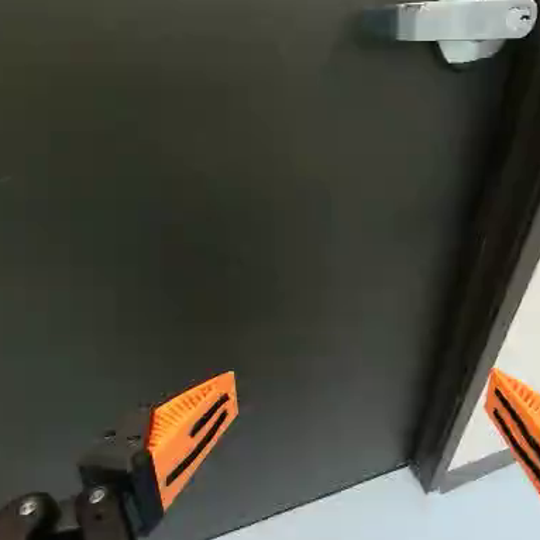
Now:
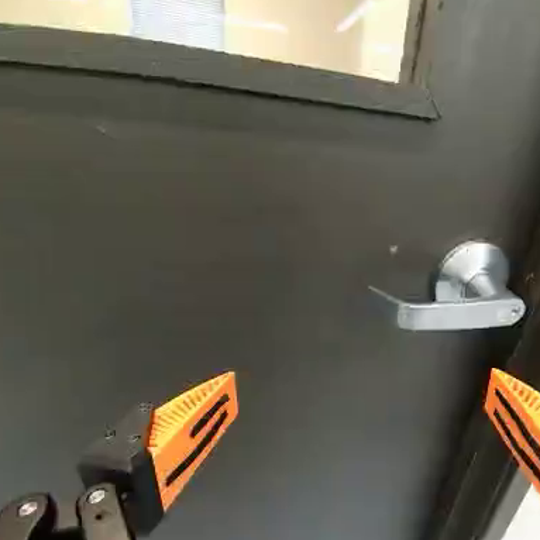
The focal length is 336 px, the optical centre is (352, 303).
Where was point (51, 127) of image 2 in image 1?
out of view
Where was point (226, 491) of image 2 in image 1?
[250, 300]
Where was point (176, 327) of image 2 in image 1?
[161, 93]
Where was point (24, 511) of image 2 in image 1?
on the gripper
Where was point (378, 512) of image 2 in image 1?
[395, 319]
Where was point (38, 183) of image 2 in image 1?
out of view
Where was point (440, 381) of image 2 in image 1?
[447, 160]
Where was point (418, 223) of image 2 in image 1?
out of view
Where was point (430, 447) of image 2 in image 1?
[440, 245]
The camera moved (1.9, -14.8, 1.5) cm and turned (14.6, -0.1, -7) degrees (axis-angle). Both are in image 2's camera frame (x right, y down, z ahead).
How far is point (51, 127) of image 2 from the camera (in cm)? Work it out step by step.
Match in image 1: out of view, so can't triangulate
Estimated depth ≈ 23.2 cm
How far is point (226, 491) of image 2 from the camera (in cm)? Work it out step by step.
Match in image 1: (250, 300)
Lens distortion: small
Corrected for the turn = (250, 300) rotated by (-14.6, 0.1, 7) degrees = (244, 374)
Parallax in y = 374 - 491 = -117 px
Pixels from centre = 374 - 303 = 71 px
Depth = (focal length · move down - pixels from centre · move ahead) / parallax = (336 · (-14.8) - 71 · 1.5) / (-117) = (-4972.8 - 106.5) / (-117) = -5079.3 / (-117) = 43.4 cm
